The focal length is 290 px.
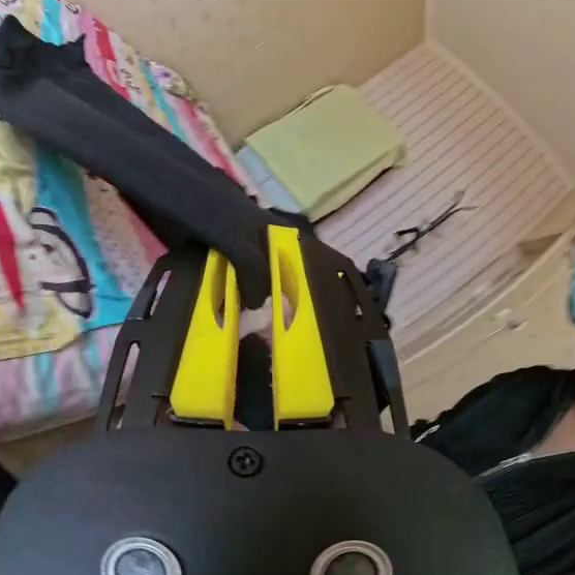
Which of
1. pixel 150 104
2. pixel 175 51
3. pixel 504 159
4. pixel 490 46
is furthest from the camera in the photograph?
pixel 504 159

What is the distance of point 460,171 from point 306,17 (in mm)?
2352

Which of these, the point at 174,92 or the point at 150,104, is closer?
the point at 150,104

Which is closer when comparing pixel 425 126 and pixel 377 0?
pixel 377 0

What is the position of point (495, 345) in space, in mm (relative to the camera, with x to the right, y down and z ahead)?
(1220, 386, 1488)

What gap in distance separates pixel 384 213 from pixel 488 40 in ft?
7.590

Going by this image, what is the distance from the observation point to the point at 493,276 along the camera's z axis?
2.951m

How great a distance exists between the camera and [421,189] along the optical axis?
3.055 m

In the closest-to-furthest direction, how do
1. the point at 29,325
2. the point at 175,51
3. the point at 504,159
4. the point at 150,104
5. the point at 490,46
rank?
the point at 29,325 < the point at 150,104 < the point at 175,51 < the point at 490,46 < the point at 504,159

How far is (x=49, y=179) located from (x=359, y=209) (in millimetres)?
3250

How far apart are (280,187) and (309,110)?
95.6 centimetres

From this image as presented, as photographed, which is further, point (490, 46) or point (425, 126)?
point (425, 126)

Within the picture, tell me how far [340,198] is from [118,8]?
2.644m

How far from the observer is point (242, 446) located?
55 mm

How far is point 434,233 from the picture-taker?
3070 millimetres

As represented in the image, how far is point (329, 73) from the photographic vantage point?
261.5 centimetres

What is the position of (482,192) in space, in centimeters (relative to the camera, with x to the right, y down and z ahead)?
(228.7, -98.3, 286.2)

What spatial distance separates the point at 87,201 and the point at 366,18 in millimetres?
3148

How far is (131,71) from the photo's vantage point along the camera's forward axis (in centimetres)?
116.7

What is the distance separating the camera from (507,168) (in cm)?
273.1

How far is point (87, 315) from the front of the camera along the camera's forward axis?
391 mm

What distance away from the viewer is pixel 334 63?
2.505 meters

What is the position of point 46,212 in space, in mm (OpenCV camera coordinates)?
(-431, -117, 397)
